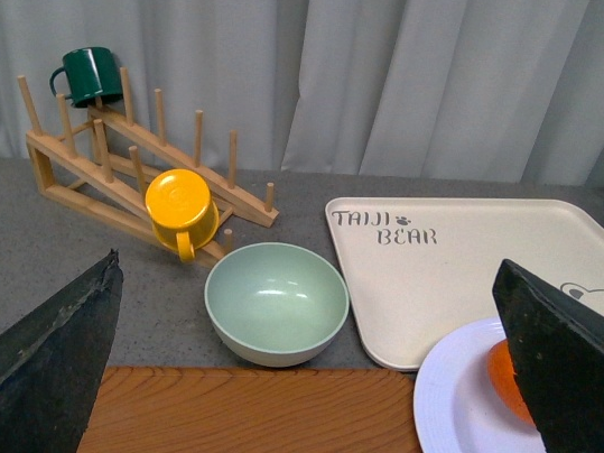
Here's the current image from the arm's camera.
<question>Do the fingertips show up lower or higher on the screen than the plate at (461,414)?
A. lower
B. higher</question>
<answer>B</answer>
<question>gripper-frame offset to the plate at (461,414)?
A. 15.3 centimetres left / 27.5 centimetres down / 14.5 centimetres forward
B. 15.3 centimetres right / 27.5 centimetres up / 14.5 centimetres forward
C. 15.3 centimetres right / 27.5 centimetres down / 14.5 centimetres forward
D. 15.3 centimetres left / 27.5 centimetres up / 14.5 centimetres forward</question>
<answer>C</answer>
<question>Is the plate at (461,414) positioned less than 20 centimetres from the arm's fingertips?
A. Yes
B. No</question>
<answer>B</answer>
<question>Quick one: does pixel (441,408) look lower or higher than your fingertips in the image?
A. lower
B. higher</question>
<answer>A</answer>
